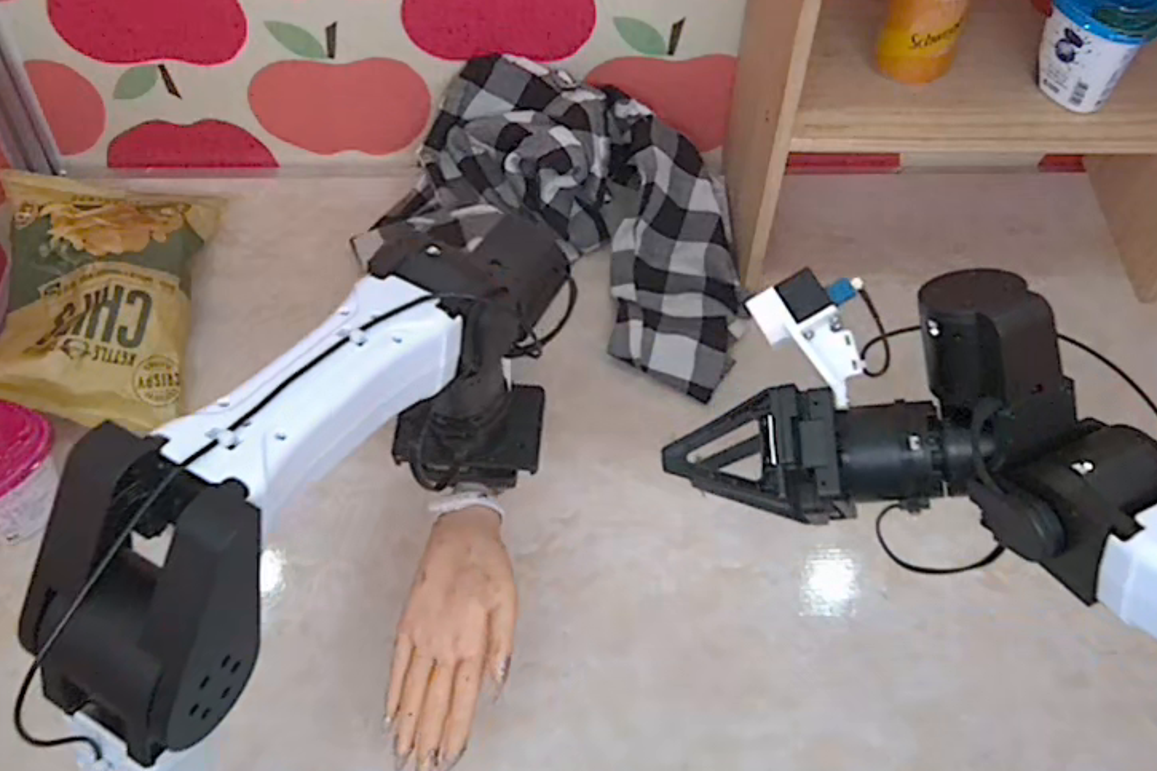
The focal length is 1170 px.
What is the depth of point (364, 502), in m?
0.99
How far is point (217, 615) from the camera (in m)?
0.50
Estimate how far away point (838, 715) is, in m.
0.89
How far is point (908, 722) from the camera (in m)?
0.88
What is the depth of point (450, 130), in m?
1.15
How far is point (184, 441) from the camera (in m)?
0.53
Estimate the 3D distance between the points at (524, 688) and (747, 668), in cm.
17.4
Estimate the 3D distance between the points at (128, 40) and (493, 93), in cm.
36.3
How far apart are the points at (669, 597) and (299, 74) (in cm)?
62.5
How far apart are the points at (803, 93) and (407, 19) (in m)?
0.41
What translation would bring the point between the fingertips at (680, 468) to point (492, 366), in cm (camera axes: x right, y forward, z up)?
-11.6, -3.4, 6.6
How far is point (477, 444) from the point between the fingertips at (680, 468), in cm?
14.2
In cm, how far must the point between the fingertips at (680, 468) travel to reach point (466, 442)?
14.7
